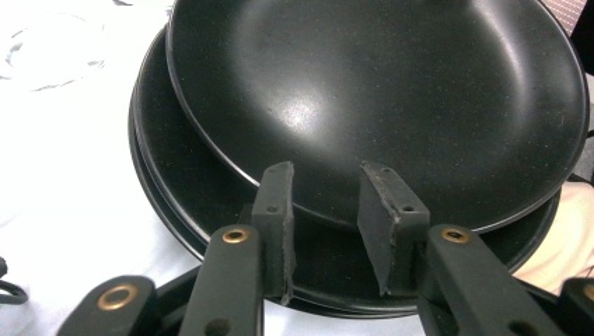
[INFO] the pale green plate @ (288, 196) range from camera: Not in frame.
[INFO] range to the top pan @ (378, 90): 6.9 inches.
